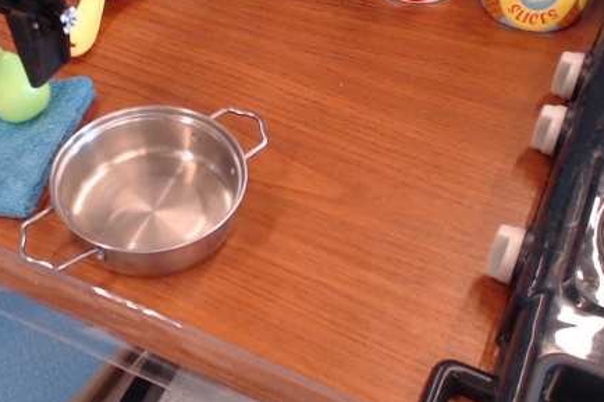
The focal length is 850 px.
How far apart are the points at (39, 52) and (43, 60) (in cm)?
0.6
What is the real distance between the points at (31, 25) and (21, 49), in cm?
2.1
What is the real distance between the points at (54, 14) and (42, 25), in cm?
1.1
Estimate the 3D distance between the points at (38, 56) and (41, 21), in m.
0.02
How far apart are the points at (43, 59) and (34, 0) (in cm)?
3.1
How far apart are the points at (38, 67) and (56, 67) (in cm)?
1.9
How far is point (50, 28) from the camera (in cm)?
41.3
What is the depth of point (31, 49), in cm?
41.3
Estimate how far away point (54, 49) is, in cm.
43.4
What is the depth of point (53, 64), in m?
0.44
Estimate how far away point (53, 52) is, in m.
0.43
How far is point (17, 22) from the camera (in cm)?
40.4
